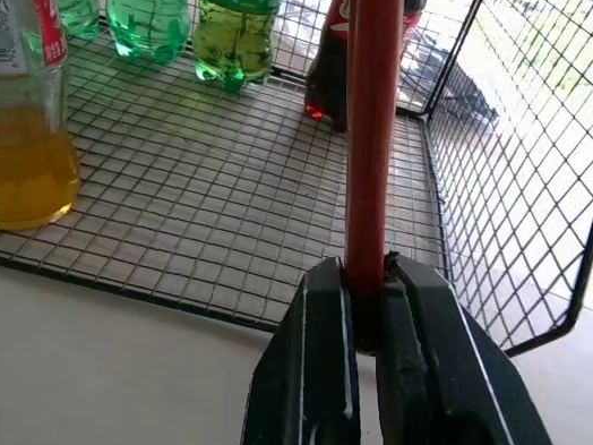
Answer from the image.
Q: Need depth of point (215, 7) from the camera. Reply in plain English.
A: Somewhere near 30.8 cm.
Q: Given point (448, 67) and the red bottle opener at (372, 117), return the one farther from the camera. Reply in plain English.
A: point (448, 67)
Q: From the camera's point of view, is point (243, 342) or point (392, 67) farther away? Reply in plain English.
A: That would be point (243, 342).
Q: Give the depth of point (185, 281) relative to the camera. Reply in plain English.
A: 21.3 cm.
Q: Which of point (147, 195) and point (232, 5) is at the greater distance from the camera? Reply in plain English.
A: I think point (232, 5).
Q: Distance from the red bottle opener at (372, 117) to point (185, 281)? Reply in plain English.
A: Around 16.2 cm, point to point.
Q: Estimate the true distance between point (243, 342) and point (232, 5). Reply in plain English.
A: It's about 22.8 cm.
